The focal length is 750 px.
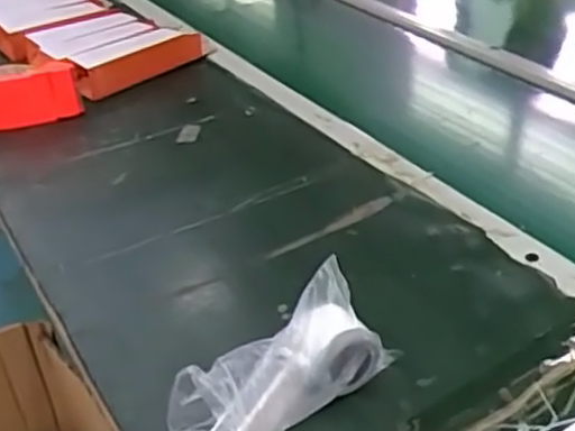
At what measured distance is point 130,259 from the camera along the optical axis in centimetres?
80.8

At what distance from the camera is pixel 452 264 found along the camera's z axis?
28.58 inches

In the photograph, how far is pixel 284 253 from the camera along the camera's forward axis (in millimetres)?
796

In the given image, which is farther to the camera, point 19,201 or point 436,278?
point 19,201

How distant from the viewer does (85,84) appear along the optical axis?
1.14m

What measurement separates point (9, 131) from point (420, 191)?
593 mm

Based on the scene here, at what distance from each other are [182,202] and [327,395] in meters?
0.35

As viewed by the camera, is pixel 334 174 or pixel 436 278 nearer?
pixel 436 278

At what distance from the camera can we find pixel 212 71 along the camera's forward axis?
3.948 ft

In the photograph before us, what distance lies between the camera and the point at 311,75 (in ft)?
5.97

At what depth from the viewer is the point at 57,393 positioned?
896mm

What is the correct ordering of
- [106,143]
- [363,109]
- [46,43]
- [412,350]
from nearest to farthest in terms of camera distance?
[412,350] → [106,143] → [46,43] → [363,109]

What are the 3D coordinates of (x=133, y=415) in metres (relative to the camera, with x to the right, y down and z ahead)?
(-0.123, 0.160, 0.615)

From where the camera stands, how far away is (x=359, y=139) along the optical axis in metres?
0.97

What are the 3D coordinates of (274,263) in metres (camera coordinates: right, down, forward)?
(-0.013, 0.050, 0.793)

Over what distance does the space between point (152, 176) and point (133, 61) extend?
0.965 feet

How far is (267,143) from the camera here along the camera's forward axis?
1.00 meters

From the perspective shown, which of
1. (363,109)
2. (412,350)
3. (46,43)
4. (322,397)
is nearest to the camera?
(322,397)

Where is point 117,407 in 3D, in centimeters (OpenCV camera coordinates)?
(-13.7, 15.6, 62.4)

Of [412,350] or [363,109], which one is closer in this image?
[412,350]

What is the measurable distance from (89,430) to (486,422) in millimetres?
505

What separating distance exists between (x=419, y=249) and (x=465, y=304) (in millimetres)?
90

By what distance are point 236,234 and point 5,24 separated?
763 mm
